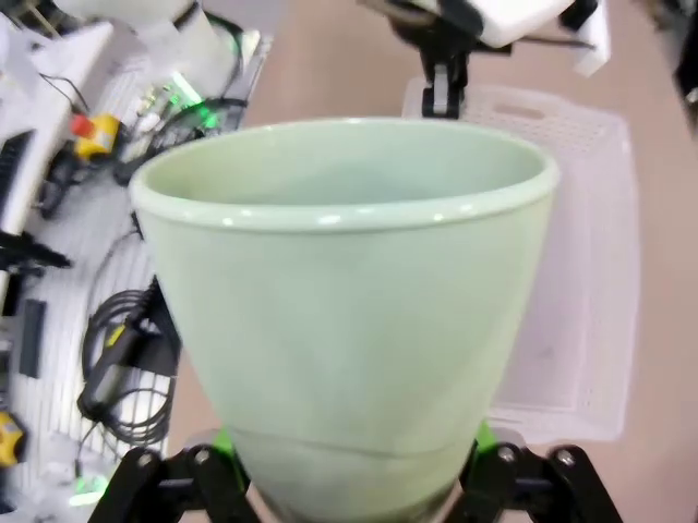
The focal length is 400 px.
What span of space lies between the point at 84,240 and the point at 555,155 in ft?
2.472

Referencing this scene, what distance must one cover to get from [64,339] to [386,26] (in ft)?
2.370

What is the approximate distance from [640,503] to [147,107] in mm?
900

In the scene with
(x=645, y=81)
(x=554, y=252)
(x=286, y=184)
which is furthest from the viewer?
(x=645, y=81)

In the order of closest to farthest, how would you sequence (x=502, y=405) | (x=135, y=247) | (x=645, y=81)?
1. (x=502, y=405)
2. (x=645, y=81)
3. (x=135, y=247)

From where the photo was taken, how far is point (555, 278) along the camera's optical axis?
346 mm

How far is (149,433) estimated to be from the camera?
506mm

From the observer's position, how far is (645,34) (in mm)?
408

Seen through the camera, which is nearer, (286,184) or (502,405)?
(286,184)

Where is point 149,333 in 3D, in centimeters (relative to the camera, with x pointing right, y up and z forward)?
(-29.6, -8.6, 53.1)

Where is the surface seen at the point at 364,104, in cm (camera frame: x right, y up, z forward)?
(1.7, 19.7, 42.6)

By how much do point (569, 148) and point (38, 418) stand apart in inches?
36.16

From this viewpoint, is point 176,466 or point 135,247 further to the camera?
point 135,247

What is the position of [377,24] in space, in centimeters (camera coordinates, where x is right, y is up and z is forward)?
(3.8, 34.0, 46.1)

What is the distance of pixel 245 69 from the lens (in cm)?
63.7

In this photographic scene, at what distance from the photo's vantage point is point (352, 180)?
4.98 inches

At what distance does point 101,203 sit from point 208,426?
0.508 m

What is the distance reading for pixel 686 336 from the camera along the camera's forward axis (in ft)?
1.006

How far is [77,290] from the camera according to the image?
23.23 inches

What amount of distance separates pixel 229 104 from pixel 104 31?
52.4 centimetres

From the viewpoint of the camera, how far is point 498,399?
0.327 m

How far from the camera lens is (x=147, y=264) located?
579mm

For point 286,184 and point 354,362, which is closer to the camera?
point 354,362
